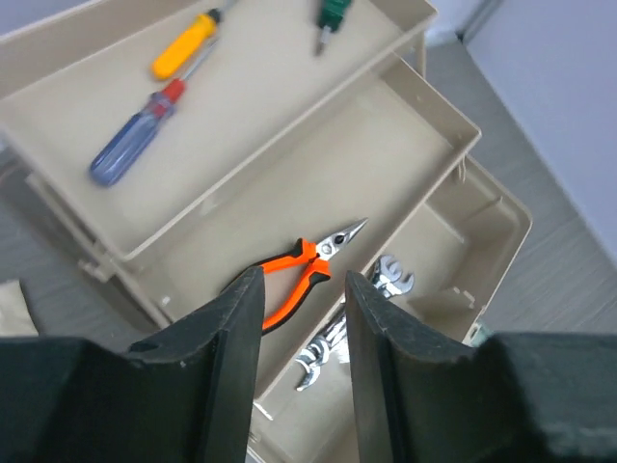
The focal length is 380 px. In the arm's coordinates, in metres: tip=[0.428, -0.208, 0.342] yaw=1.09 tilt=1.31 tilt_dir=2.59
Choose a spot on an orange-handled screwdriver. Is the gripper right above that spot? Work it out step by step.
Orange-handled screwdriver: pixel (204, 26)
Where the gripper would land: (231, 358)
Error right in the picture ≈ -0.064 m
Error up in the picture ≈ 0.245 m
Picture right, in the arm's axes = (cos(yaw), sin(yaw)) = (cos(1.09), sin(1.09)) = (0.462, 0.887)
Picture up, in the arm's axes = (-sin(yaw), cos(yaw)) = (-0.887, 0.462)
Move = error right × picture right + error up × picture up = -0.064 × (0.462, 0.887) + 0.245 × (-0.887, 0.462) = (-0.247, 0.056) m
New position = tip + move = (0.428, -0.208) + (-0.247, 0.056) = (0.181, -0.152) m
Length of the move = √((-0.247)² + 0.056²) = 0.253 m
Lined up (within 0.02 m)? 0.253 ≥ 0.02, so no
